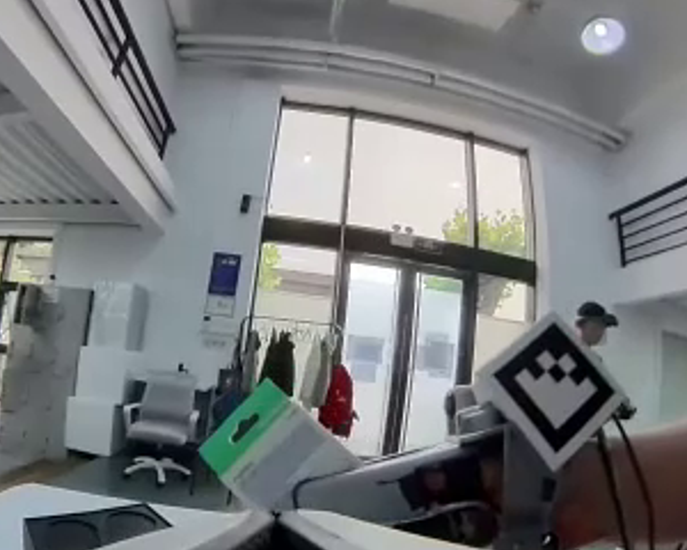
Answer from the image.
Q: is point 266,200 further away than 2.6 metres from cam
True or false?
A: True.
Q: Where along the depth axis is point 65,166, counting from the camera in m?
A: 2.6 metres.
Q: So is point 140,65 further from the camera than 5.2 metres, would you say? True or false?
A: False.
